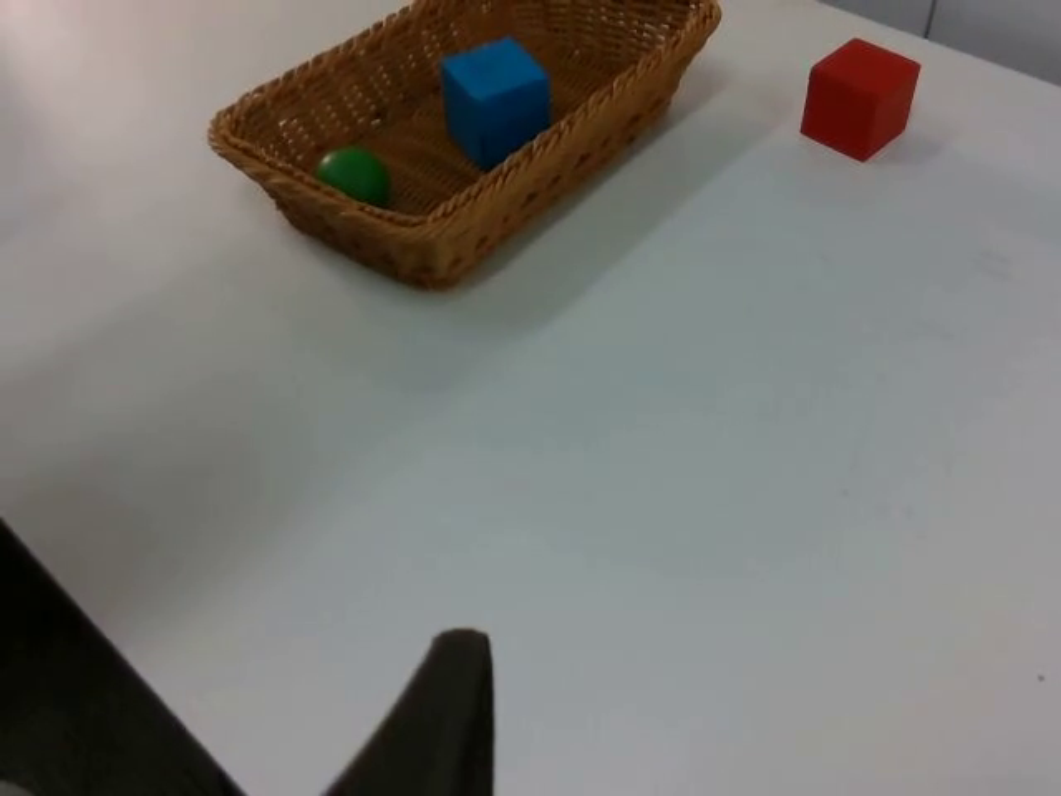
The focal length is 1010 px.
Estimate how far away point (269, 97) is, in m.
0.627
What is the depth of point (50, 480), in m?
0.502
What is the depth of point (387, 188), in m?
0.614
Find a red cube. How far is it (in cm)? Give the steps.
Position in the image: (857, 97)
Edge pixels: (809, 79), (907, 119)
Apparent size = √((907 − 809)² + (119 − 79)²) = 106 px
True size ≈ 7.1 cm
Depth = focal length × true size ÷ apparent size = 1010 × 7.1 ÷ 106 = 67.7 cm
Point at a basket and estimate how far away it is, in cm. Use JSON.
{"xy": [431, 257], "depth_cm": 55.4}
